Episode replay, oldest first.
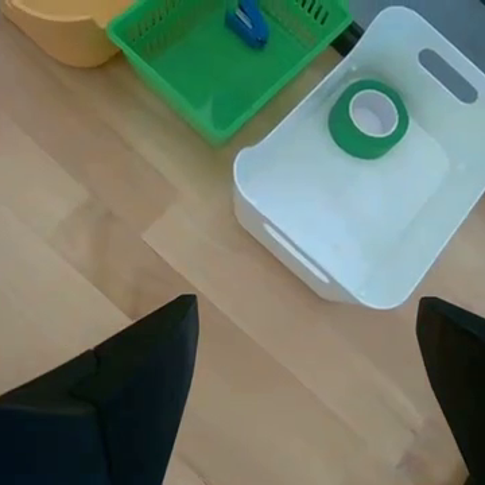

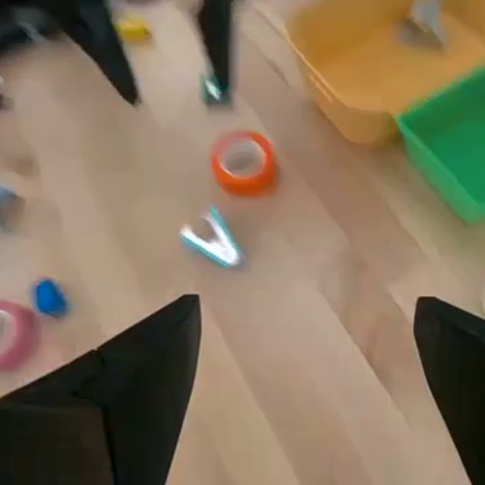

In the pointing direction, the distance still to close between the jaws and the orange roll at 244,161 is 34.8 centimetres.
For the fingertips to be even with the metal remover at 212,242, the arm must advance 29.7 centimetres.
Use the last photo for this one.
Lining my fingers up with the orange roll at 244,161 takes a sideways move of 3.9 centimetres left.
